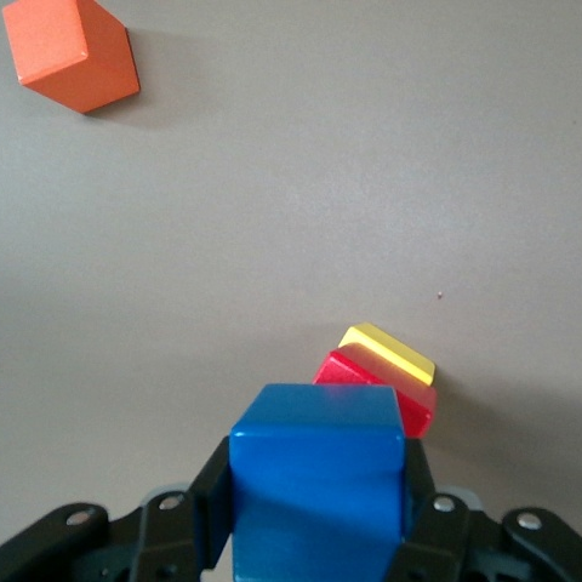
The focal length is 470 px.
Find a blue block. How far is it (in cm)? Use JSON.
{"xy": [317, 451], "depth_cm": 12.7}
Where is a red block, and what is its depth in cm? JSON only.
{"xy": [351, 364], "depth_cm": 19.4}
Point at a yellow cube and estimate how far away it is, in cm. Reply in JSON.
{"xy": [365, 334], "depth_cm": 24.6}
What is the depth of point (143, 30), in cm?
32.1
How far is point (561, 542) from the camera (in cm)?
9.9
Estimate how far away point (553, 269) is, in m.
0.269
